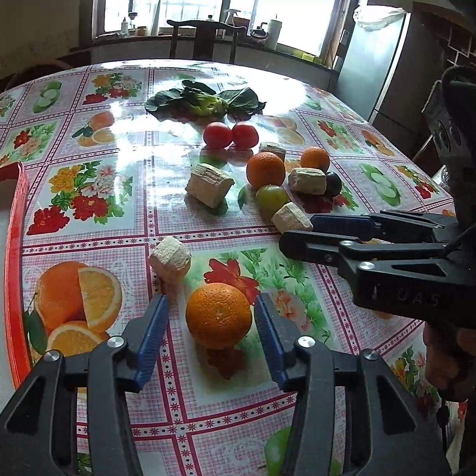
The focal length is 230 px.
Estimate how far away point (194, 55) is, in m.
1.009
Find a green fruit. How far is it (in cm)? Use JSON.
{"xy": [271, 197], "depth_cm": 17.3}
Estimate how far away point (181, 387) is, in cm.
10.1
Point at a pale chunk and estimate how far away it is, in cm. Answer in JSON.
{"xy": [208, 184], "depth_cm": 16.9}
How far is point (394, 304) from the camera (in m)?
0.063
